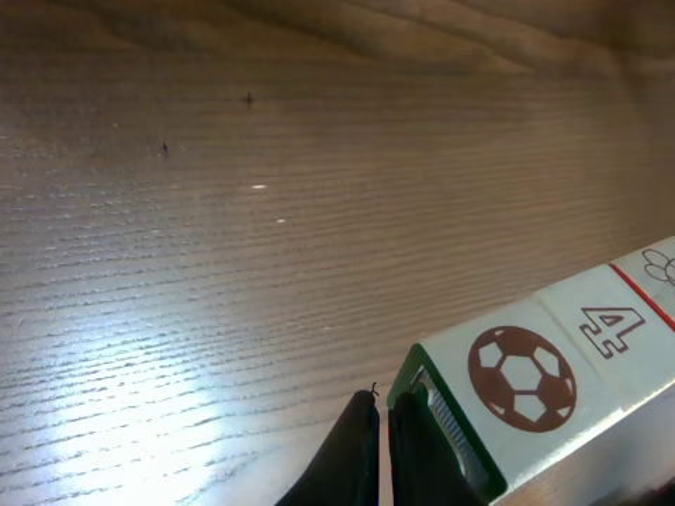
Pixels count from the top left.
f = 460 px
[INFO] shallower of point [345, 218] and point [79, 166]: point [79, 166]
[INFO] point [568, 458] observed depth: 34.0 cm
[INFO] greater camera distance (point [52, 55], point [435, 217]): point [435, 217]
